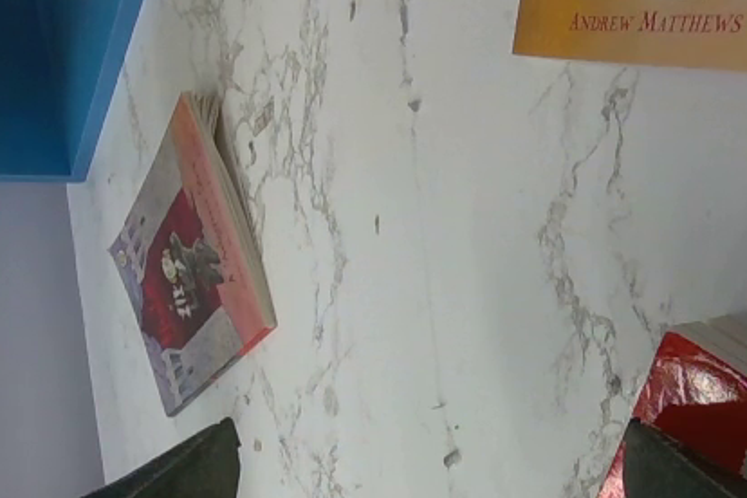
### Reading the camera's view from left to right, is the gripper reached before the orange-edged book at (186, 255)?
no

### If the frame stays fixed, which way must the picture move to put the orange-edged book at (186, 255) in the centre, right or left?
right

